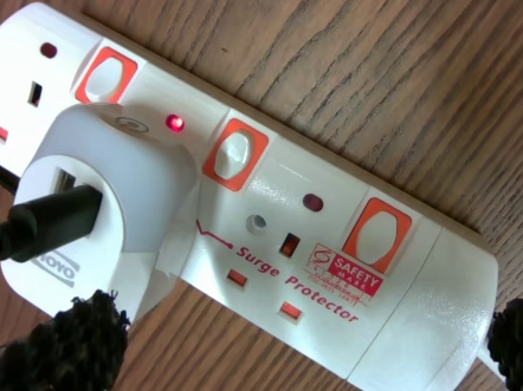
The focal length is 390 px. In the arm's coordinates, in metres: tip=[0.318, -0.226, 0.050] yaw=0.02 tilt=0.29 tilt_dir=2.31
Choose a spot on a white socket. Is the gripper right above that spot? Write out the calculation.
White socket: pixel (297, 238)
Going straight down, the gripper lands at: (336, 262)
Error right in the image ≈ -0.013 m
Error up in the image ≈ 0.007 m
Image right, in the arm's axes = (cos(yaw), sin(yaw)) = (cos(0.02), sin(0.02)) = (1.000, 0.020)
Image up, in the arm's axes = (-sin(yaw), cos(yaw)) = (-0.020, 1.000)
Move = error right × image right + error up × image up = -0.013 × (1.000, 0.020) + 0.007 × (-0.020, 1.000) = (-0.013, 0.007) m
Goal = tip + move = (0.318, -0.226) + (-0.013, 0.007) = (0.305, -0.219) m
Distance to move = √((-0.013)² + 0.007²) = 0.015 m
Lined up (within 0.02 m)? 0.015 < 0.02, so yes
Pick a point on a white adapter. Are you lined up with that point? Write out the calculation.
White adapter: pixel (155, 184)
Going straight down, the gripper lands at: (336, 262)
Error right in the image ≈ -0.046 m
Error up in the image ≈ 0.030 m
Image right, in the arm's axes = (cos(yaw), sin(yaw)) = (cos(0.02), sin(0.02)) = (1.000, 0.020)
Image up, in the arm's axes = (-sin(yaw), cos(yaw)) = (-0.020, 1.000)
Move = error right × image right + error up × image up = -0.046 × (1.000, 0.020) + 0.030 × (-0.020, 1.000) = (-0.047, 0.029) m
Goal = tip + move = (0.318, -0.226) + (-0.047, 0.029) = (0.271, -0.197) m
Distance to move = √((-0.047)² + 0.029²) = 0.055 m
Lined up (within 0.02 m)? 0.055 ≥ 0.02, so no
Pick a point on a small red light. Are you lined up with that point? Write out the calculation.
Small red light: pixel (174, 122)
Going straight down, the gripper lands at: (336, 262)
Error right in the image ≈ -0.057 m
Error up in the image ≈ 0.044 m
Image right, in the arm's axes = (cos(yaw), sin(yaw)) = (cos(0.02), sin(0.02)) = (1.000, 0.020)
Image up, in the arm's axes = (-sin(yaw), cos(yaw)) = (-0.020, 1.000)
Move = error right × image right + error up × image up = -0.057 × (1.000, 0.020) + 0.044 × (-0.020, 1.000) = (-0.058, 0.043) m
Goal = tip + move = (0.318, -0.226) + (-0.058, 0.043) = (0.260, -0.183) m
Distance to move = √((-0.058)² + 0.043²) = 0.072 m
Lined up (within 0.02 m)? 0.072 ≥ 0.02, so no
